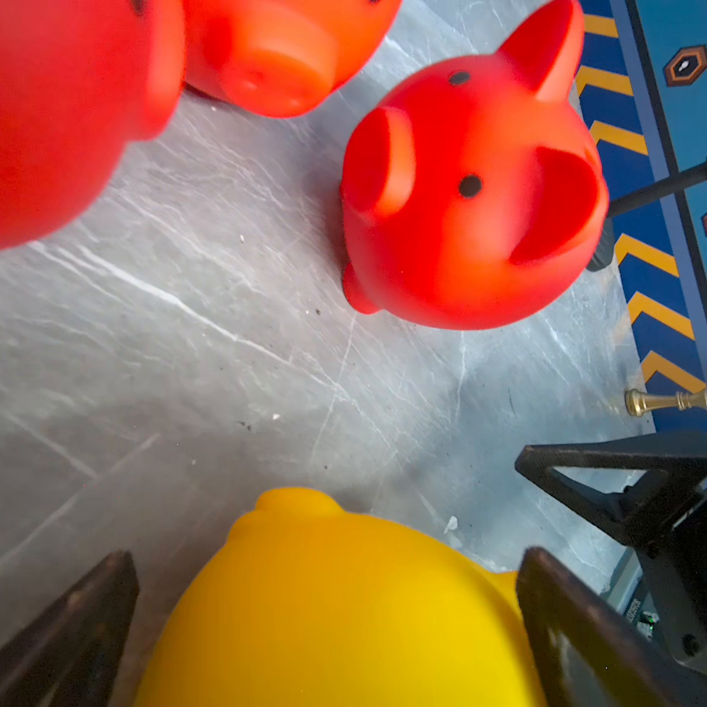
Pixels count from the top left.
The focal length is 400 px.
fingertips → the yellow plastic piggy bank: 0.7 inches
